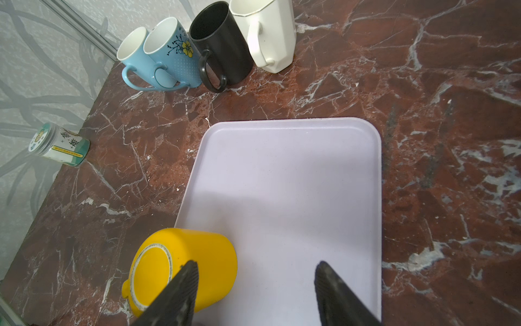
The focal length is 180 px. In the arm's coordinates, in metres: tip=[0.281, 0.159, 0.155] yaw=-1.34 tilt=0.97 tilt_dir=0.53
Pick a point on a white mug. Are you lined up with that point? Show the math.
White mug: at (264, 18)
Where the gripper would land if it went straight down: (301, 261)
Gap right in the image ~ 0.004 m
Gap up in the image ~ 0.267 m
Image right, in the arm's axes = (cos(yaw), sin(yaw)) = (cos(-1.34), sin(-1.34)) = (0.229, -0.973)
Image up, in the arm's axes = (-sin(yaw), cos(yaw)) = (0.973, 0.229)
Move = gap right * image right + gap up * image up = 0.004 * (0.229, -0.973) + 0.267 * (0.973, 0.229) = (0.261, 0.057) m
New position = tip + move = (0.281, 0.159) + (0.261, 0.057) = (0.542, 0.216) m
Distance to move = sqrt(0.261**2 + 0.057**2) = 0.267 m
Lined up (within 0.02 m)? 0.267 >= 0.02, so no
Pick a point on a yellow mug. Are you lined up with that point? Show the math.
Yellow mug: at (174, 246)
Where the gripper would land if it went straight down: (301, 261)
Gap right in the image ~ -0.100 m
Gap up in the image ~ 0.014 m
Image right, in the arm's axes = (cos(yaw), sin(yaw)) = (cos(-1.34), sin(-1.34)) = (0.229, -0.973)
Image up, in the arm's axes = (-sin(yaw), cos(yaw)) = (0.973, 0.229)
Move = gap right * image right + gap up * image up = -0.100 * (0.229, -0.973) + 0.014 * (0.973, 0.229) = (-0.009, 0.101) m
New position = tip + move = (0.281, 0.159) + (-0.009, 0.101) = (0.272, 0.260) m
Distance to move = sqrt((-0.009)**2 + 0.101**2) = 0.101 m
Lined up (within 0.02 m)? 0.101 >= 0.02, so no
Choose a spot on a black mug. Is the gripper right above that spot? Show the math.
Black mug: at (216, 35)
Where the gripper would land if it went straight down: (301, 261)
Gap right in the image ~ -0.077 m
Gap up in the image ~ 0.297 m
Image right, in the arm's axes = (cos(yaw), sin(yaw)) = (cos(-1.34), sin(-1.34)) = (0.229, -0.973)
Image up, in the arm's axes = (-sin(yaw), cos(yaw)) = (0.973, 0.229)
Move = gap right * image right + gap up * image up = -0.077 * (0.229, -0.973) + 0.297 * (0.973, 0.229) = (0.271, 0.143) m
New position = tip + move = (0.281, 0.159) + (0.271, 0.143) = (0.552, 0.302) m
Distance to move = sqrt(0.271**2 + 0.143**2) = 0.306 m
Lined up (within 0.02 m)? 0.306 >= 0.02, so no
